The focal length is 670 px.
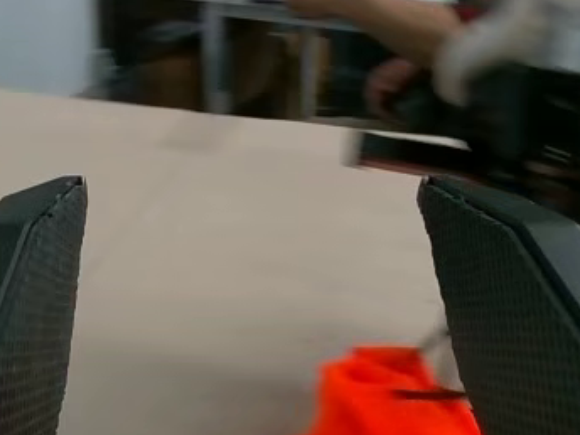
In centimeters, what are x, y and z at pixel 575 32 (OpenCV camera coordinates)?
(6.9, -4.5, 16.7)

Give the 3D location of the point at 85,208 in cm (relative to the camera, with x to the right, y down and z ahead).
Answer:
(-3.2, -0.1, 10.1)

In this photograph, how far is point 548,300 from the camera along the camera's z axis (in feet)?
0.237

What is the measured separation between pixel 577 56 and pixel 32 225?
14.2 centimetres

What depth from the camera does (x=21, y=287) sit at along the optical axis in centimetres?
6.7

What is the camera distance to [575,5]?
16.5 cm

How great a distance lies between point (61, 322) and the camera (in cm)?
8.3

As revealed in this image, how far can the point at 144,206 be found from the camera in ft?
1.628

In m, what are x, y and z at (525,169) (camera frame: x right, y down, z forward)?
(0.067, -0.014, 0.202)

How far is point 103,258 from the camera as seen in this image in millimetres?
428

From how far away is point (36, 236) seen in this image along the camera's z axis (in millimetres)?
73

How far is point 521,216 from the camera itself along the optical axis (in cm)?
8.2

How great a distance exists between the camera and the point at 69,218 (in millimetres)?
89
